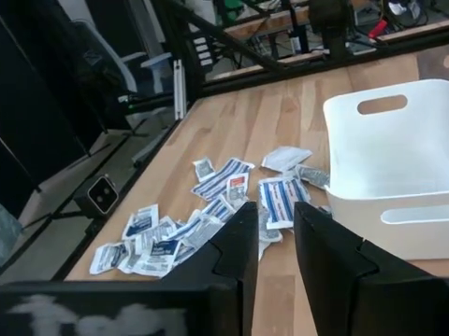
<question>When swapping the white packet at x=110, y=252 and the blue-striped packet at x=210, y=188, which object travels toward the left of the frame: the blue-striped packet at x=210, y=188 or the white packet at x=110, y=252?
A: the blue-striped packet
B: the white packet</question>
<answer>A</answer>
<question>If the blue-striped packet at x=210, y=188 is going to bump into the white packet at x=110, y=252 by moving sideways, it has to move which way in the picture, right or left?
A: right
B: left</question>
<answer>B</answer>
